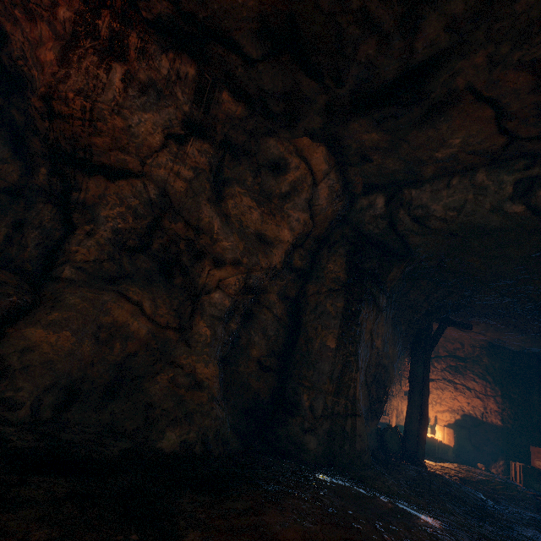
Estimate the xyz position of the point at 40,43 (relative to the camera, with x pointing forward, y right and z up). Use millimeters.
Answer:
(3516, -2994, 2950)

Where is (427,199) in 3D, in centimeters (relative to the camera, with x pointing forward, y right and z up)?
(510, 296, 133)

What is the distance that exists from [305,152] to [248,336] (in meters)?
3.59

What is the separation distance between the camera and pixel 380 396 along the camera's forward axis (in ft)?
23.5

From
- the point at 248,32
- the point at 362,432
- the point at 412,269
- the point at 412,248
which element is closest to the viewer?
the point at 248,32

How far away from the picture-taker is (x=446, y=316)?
886cm

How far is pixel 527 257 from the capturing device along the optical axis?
17.3 feet

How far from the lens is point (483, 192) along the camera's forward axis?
459 cm

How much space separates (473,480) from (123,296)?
9669 mm

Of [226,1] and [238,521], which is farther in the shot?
[226,1]

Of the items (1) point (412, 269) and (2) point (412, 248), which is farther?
(1) point (412, 269)

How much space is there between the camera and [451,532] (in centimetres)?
283

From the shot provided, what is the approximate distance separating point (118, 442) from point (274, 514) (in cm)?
181

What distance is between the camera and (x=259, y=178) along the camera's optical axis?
4.97 m

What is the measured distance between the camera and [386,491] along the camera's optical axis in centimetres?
397

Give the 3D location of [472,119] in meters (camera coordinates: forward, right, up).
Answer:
(3.94, 2.94, 2.20)

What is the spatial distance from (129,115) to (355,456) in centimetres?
632

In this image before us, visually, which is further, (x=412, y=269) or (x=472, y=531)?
(x=412, y=269)

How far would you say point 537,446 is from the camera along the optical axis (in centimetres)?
882

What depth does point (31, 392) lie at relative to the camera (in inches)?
108

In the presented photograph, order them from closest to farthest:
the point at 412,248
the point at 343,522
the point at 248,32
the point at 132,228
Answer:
the point at 343,522 < the point at 248,32 < the point at 132,228 < the point at 412,248

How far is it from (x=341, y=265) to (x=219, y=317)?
2.90 meters

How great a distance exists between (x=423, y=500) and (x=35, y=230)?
23.2 feet
